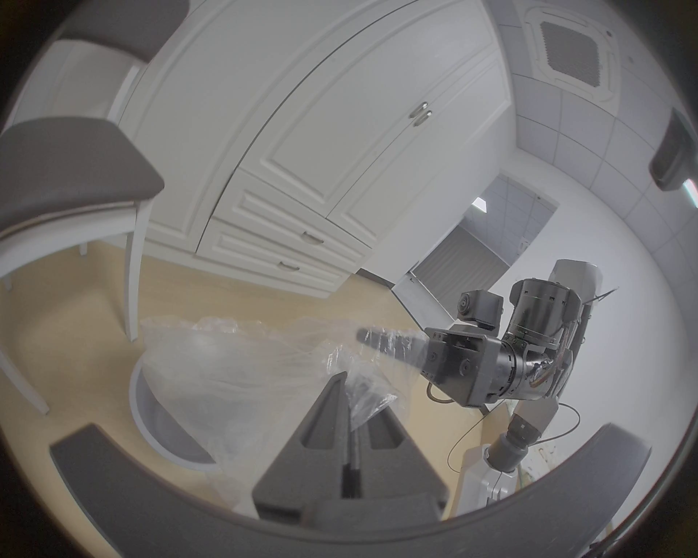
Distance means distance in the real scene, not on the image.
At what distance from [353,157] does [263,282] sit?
680 mm

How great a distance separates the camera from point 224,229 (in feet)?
1.934

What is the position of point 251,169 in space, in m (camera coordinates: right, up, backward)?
(-0.306, 0.347, -0.500)

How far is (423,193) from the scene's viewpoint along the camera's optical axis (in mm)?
922

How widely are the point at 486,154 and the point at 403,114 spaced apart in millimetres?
1967

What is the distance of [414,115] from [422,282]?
6.617m

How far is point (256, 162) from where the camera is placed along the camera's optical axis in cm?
49.6

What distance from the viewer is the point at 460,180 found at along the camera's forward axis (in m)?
1.787

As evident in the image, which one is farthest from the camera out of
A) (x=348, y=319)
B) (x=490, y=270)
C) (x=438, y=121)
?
(x=490, y=270)

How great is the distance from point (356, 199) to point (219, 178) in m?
0.533

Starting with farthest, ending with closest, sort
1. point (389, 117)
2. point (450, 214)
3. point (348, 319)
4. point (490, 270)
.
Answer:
point (490, 270), point (450, 214), point (348, 319), point (389, 117)

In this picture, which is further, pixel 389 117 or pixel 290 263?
pixel 290 263

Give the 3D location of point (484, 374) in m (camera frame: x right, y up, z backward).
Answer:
(0.105, -0.073, -0.117)

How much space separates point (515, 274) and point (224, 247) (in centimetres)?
258.3

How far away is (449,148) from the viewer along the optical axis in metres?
0.764

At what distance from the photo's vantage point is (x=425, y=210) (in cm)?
190.8

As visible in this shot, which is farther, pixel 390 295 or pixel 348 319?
pixel 390 295

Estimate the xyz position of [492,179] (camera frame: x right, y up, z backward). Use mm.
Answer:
(2019, 1411, -2040)

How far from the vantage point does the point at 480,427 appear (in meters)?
1.277

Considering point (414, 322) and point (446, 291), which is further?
point (446, 291)

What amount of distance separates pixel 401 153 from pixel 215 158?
69.8 centimetres

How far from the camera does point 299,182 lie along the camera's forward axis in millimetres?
615

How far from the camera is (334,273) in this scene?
1.056 meters
